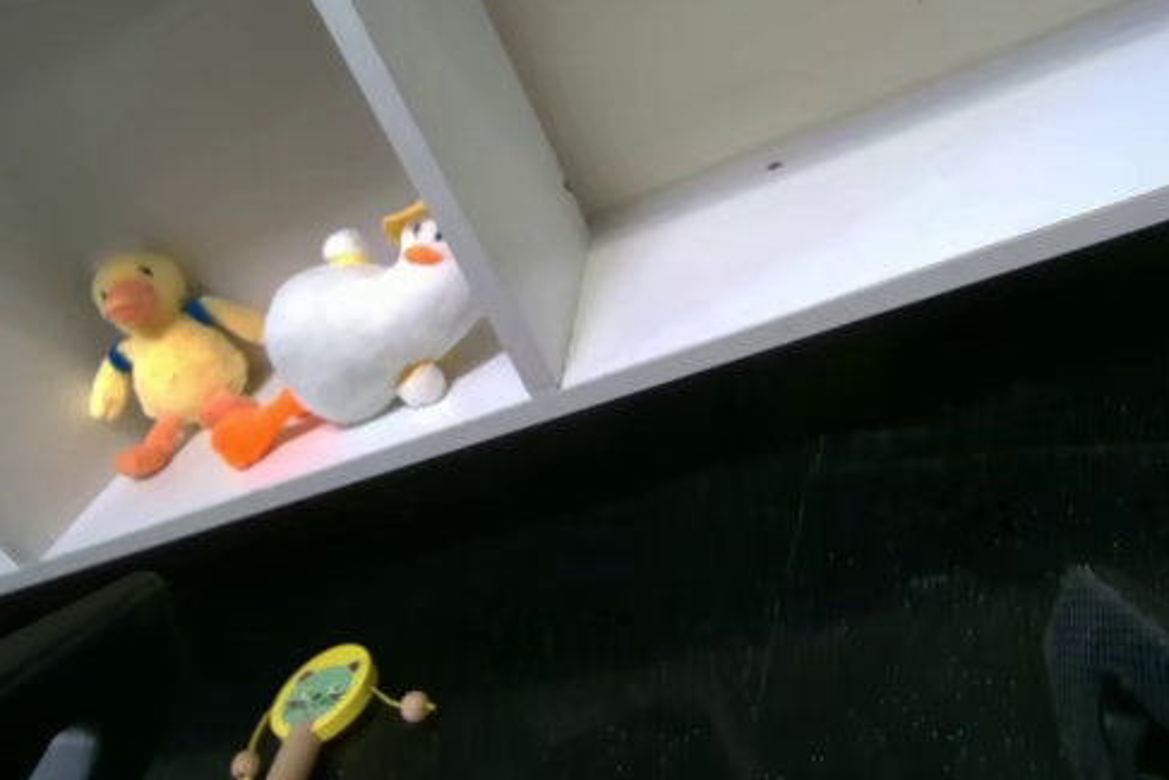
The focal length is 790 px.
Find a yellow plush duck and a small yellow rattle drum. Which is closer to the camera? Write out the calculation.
Yellow plush duck: pixel (176, 358), depth ≈ 46.3 cm
Small yellow rattle drum: pixel (330, 687), depth ≈ 35.1 cm
Comparison: 35.1 < 46.3
Closer: small yellow rattle drum
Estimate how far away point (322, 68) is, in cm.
43.5
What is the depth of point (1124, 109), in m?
0.31
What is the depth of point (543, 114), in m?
0.46
